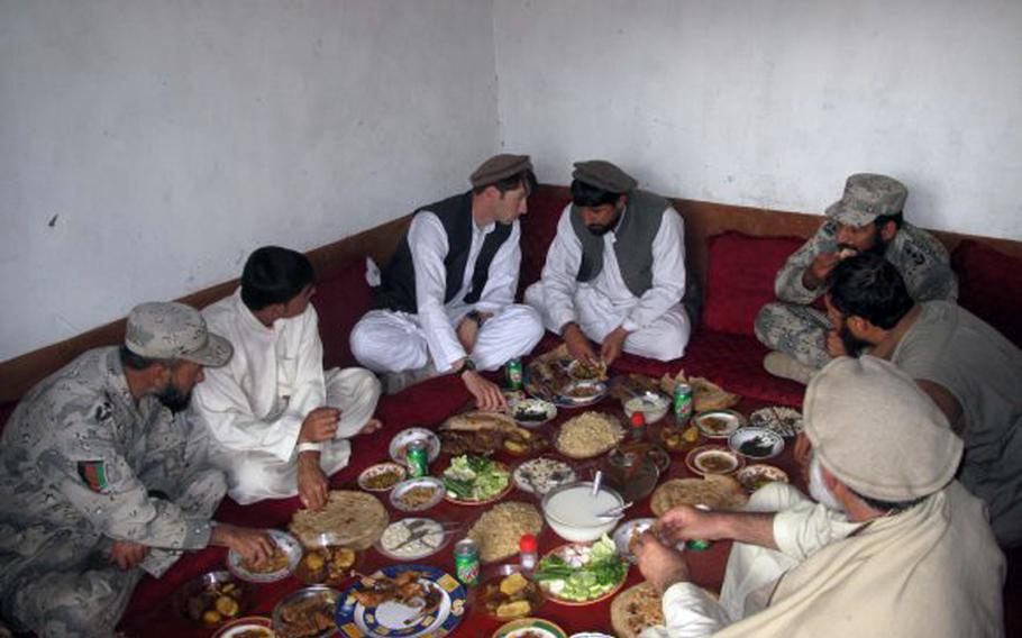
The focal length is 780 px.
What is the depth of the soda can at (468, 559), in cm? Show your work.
Edge pixels: (464, 537), (469, 586)
Real span: about 17.5 cm
Apparent span = sqrt((469 - 464)^2 + (586 - 537)^2) = 49 px
Distance = focal length * real span / apparent span = 780 * 17.5 / 49 = 278.6 cm
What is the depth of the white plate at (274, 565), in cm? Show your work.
Edge pixels: (226, 556), (301, 556)
Real span: about 29.5 cm
Apparent span = 301 - 226 = 75 px
Distance = focal length * real span / apparent span = 780 * 29.5 / 75 = 306.8 cm
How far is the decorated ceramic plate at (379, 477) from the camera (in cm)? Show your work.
Edge pixels: (358, 486), (406, 468)
Real span: about 23.5 cm
Apparent span = sqrt((406 - 358)^2 + (486 - 468)^2) = 51 px
Distance = focal length * real span / apparent span = 780 * 23.5 / 51 = 359.4 cm
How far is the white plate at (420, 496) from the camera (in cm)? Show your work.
Edge pixels: (388, 499), (446, 492)
Real span: about 25.7 cm
Apparent span = sqrt((446 - 388)^2 + (499 - 492)^2) = 58 px
Distance = focal length * real span / apparent span = 780 * 25.7 / 58 = 345.6 cm
